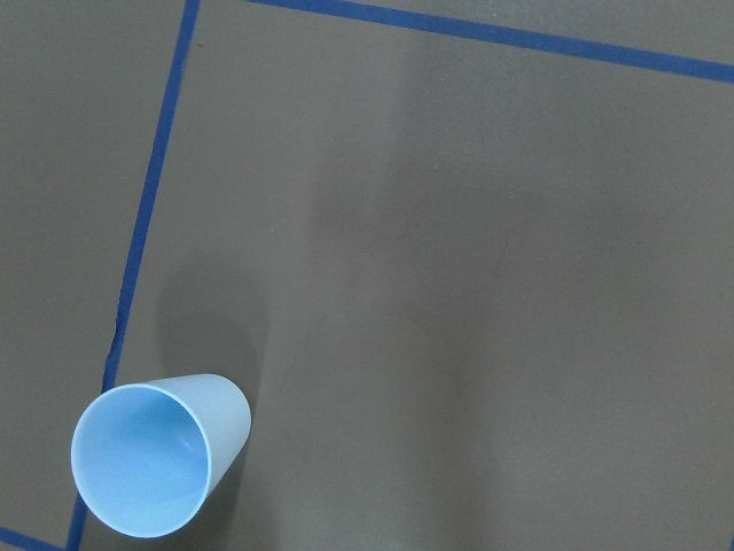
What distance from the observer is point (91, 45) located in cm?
36.0

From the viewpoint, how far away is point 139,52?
355 mm

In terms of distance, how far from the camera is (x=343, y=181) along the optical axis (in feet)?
1.102

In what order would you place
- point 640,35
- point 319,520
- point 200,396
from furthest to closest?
point 319,520, point 640,35, point 200,396

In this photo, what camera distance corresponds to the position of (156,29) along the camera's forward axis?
1.157ft

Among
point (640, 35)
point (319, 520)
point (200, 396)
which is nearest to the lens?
point (200, 396)

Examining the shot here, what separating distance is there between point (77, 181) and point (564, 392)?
347 millimetres

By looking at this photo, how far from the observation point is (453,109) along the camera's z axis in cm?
32.5

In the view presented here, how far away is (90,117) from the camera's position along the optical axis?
14.19 inches

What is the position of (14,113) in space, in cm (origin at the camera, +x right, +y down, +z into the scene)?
(-24.7, -11.2, 36.9)

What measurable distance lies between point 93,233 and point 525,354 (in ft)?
0.970

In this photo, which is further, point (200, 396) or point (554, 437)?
point (554, 437)

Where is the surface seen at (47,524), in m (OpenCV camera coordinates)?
(-0.224, 0.175, 0.368)

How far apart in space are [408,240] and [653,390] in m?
0.169

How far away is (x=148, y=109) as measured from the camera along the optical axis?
354mm

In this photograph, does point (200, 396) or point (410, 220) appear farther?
point (410, 220)

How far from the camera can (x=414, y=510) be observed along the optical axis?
1.084 ft

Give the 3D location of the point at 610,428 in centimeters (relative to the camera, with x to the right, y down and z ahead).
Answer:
(14.4, 9.2, 31.3)

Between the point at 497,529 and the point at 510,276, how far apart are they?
0.155 m

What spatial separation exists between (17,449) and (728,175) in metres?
0.494

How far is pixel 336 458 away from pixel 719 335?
0.788ft

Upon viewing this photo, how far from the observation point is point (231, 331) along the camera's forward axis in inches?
13.67

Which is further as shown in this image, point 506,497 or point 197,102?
point 197,102
